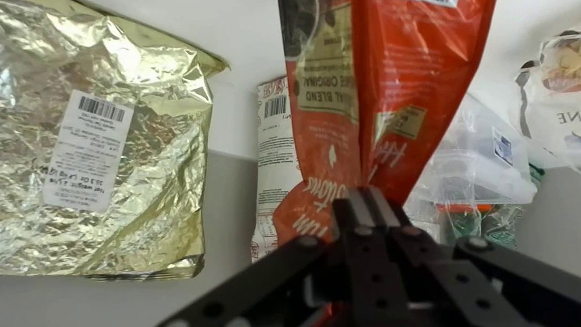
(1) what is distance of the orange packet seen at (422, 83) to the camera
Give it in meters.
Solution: About 0.149 meters
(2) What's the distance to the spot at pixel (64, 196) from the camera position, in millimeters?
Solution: About 358 millimeters
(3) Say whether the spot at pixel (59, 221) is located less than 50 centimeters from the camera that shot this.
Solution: Yep
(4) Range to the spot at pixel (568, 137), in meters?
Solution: About 0.367 meters
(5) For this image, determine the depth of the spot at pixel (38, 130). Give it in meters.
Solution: About 0.344 meters
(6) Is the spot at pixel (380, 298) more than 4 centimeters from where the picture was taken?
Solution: Yep
